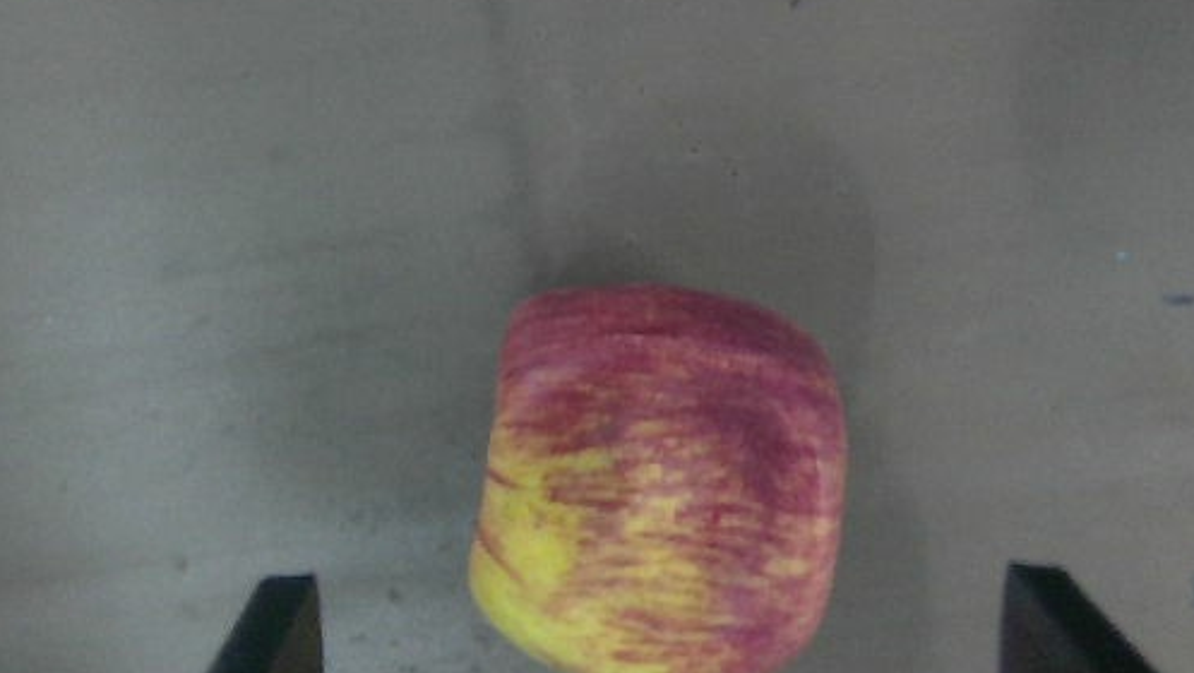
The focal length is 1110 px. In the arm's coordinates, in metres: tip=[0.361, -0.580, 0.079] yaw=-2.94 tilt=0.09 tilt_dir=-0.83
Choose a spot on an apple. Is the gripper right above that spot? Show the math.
Apple: pixel (654, 549)
Going straight down, the gripper lands at: (653, 557)
Error right in the picture ~ 0.000 m
Error up in the picture ~ 0.001 m
Picture right, in the arm's axes = (cos(yaw), sin(yaw)) = (cos(-2.94), sin(-2.94)) = (-0.980, -0.200)
Picture up, in the arm's axes = (-sin(yaw), cos(yaw)) = (0.200, -0.980)
Move = error right * picture right + error up * picture up = 0.000 * (-0.980, -0.200) + 0.001 * (0.200, -0.980) = (0.000, -0.001) m
Target = tip + move = (0.361, -0.580) + (0.000, -0.001) = (0.361, -0.581) m
Distance to move = sqrt(0.000**2 + (-0.001)**2) = 0.001 m
Lined up (within 0.02 m)? 0.001 < 0.02, so yes
